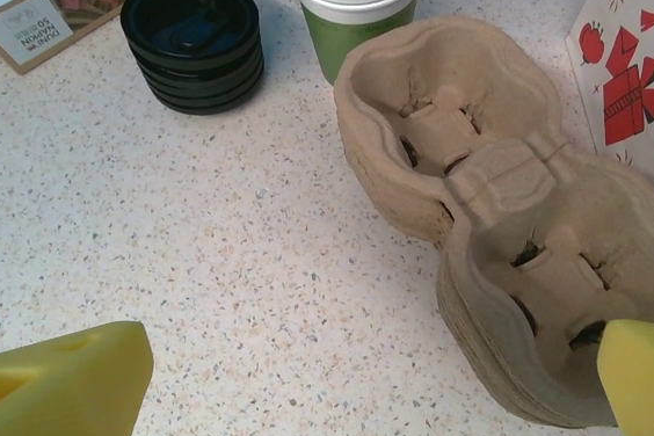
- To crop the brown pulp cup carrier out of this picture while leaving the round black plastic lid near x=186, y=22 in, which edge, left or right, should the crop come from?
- Right
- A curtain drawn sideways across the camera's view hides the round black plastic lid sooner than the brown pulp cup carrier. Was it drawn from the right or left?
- Left
